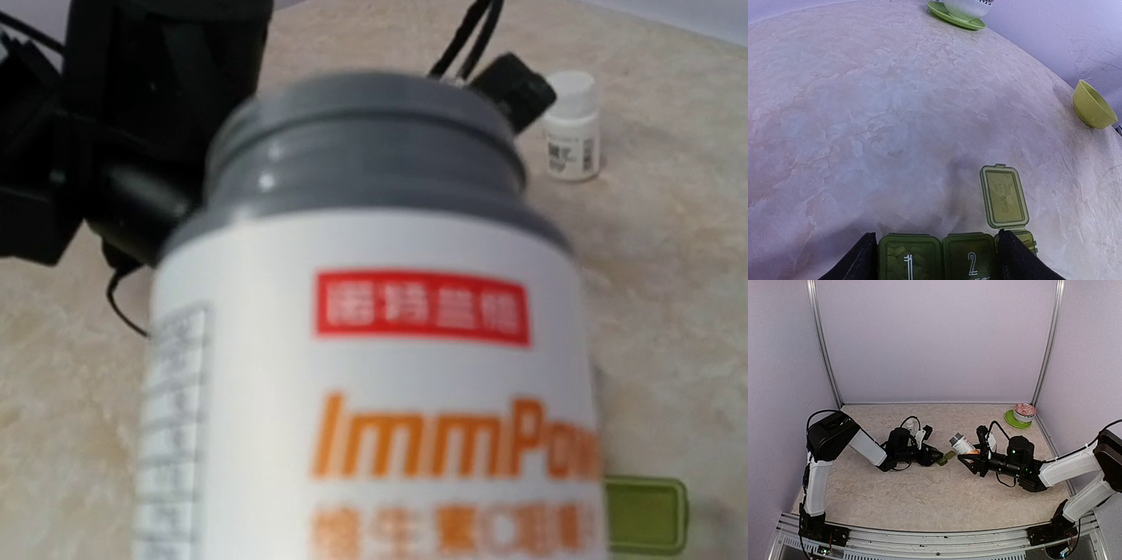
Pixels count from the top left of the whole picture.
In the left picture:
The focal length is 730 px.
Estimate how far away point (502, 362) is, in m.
0.06
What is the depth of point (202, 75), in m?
0.23
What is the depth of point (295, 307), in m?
0.06
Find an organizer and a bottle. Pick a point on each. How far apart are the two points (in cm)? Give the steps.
Organizer: pixel (643, 513), depth ≈ 22.1 cm
Bottle: pixel (379, 360), depth ≈ 5.9 cm
Gap across the image ≈ 12.6 cm
Depth gap = 22.1 - 5.9 = 16.2 cm
Total distance = √(gap across the image² + depth gap²) = √(12.6² + 16.2²) = 20.5 cm
